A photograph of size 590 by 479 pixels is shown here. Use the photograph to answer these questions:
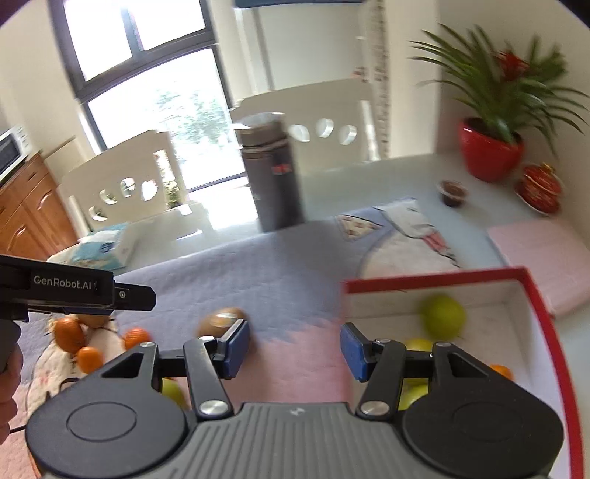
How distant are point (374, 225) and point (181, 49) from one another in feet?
5.435

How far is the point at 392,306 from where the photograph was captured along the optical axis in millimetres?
284

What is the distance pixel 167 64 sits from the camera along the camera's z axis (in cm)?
123.7

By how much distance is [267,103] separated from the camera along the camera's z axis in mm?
554

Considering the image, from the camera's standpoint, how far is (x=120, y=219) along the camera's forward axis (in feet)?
2.037

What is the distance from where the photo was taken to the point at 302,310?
32.3 centimetres

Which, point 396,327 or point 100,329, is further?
point 100,329

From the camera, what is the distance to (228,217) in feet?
1.689

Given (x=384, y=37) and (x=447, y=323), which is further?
(x=384, y=37)

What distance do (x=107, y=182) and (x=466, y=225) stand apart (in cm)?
80.6

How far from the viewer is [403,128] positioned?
67.6 centimetres

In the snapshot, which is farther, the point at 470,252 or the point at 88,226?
the point at 88,226

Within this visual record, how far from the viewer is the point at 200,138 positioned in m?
1.724

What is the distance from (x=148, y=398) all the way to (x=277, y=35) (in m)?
1.077

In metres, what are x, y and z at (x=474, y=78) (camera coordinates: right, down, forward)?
(0.336, -0.342, 0.348)

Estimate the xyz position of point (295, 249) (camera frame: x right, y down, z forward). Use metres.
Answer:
(-0.001, -0.016, 0.382)

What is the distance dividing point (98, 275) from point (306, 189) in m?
0.443
